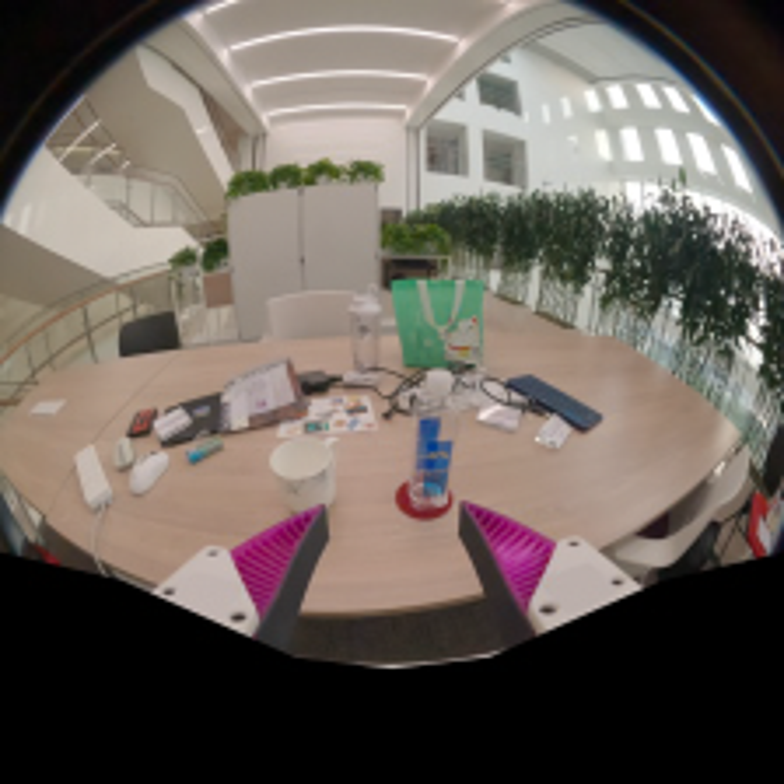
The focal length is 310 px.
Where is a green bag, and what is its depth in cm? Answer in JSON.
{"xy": [439, 323], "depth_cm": 82.2}
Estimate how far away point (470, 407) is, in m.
0.701
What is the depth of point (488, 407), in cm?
68.0
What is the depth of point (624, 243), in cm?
182.8
